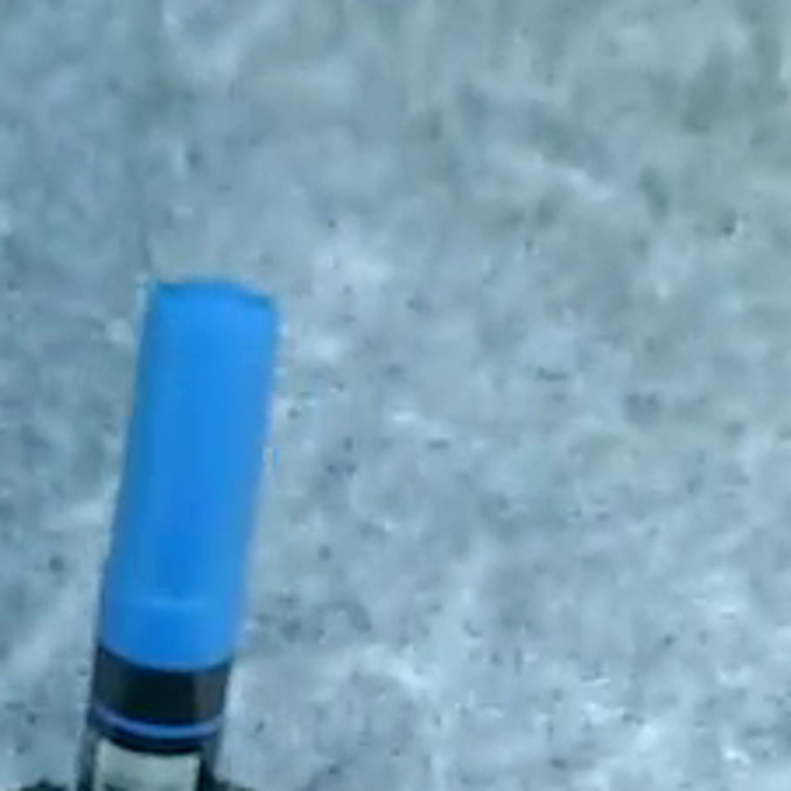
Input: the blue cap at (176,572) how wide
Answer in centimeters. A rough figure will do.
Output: 1 centimeter
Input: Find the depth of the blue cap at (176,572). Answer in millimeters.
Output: 115 millimeters
